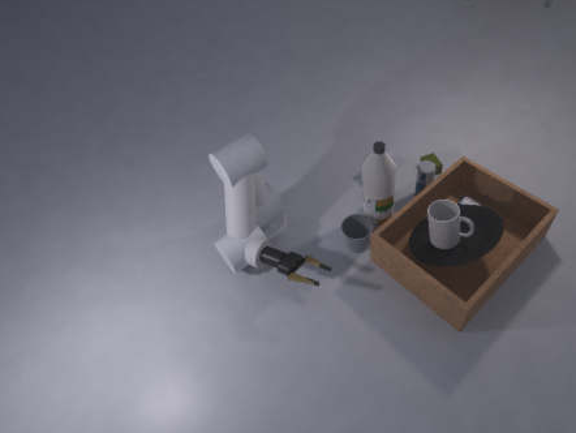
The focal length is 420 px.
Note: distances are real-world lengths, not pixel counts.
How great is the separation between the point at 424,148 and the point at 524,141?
34.2cm

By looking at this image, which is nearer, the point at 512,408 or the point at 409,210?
the point at 512,408

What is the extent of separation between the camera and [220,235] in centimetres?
132.7

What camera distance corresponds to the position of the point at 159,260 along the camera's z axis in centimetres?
130.6

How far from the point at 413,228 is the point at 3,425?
1.12m

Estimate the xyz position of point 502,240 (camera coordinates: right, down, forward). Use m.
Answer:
(0.606, 0.069, 1.148)

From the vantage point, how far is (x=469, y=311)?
94.7cm

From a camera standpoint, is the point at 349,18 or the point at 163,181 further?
the point at 349,18

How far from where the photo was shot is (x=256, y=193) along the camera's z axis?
1.16 meters

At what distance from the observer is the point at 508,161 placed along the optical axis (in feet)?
4.35

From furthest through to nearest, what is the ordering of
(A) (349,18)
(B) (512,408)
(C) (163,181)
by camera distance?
(A) (349,18) > (C) (163,181) > (B) (512,408)

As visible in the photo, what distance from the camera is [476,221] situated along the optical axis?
1.10 m

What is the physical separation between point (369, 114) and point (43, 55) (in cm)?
170.3

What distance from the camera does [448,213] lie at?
1.07 m

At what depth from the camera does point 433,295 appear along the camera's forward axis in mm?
1012

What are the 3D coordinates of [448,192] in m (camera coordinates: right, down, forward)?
(0.497, -0.074, 1.262)

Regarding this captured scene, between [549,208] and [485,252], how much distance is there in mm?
249
